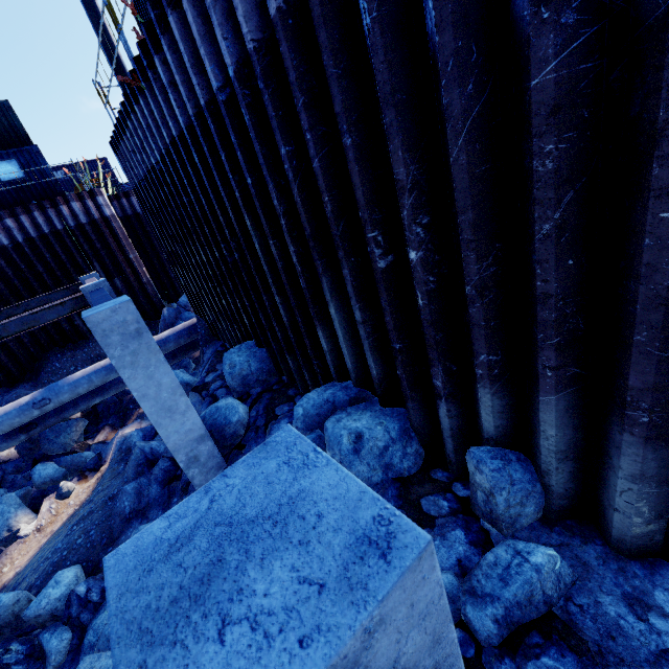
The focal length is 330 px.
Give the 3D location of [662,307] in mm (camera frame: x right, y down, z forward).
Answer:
(1669, -136, 1704)

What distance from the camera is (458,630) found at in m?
2.54

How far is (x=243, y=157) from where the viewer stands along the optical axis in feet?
13.7

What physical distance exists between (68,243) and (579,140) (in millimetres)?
19393

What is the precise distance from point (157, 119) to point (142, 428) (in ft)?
24.4

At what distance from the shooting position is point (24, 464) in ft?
35.3

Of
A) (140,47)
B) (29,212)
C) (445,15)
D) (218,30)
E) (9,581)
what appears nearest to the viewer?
(445,15)

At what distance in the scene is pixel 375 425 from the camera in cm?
409

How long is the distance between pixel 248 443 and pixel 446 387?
4051 mm

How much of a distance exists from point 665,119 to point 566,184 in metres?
0.43

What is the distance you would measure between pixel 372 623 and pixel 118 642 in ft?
1.73

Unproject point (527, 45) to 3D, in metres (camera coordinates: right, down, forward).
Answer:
(0.95, -1.42, 1.64)

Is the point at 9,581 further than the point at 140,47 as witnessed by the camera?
Yes

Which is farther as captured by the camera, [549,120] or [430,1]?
[430,1]

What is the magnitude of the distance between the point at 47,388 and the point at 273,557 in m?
12.5

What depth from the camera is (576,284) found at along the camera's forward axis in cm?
203

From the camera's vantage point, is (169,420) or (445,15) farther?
(169,420)

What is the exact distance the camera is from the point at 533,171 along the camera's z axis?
1855mm

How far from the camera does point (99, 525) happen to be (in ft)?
22.1

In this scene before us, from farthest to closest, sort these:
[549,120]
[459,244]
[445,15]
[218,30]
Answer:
[218,30]
[459,244]
[445,15]
[549,120]

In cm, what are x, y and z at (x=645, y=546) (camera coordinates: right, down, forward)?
(233, 158, 250)

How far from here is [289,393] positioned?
675 cm

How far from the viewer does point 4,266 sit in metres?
14.2
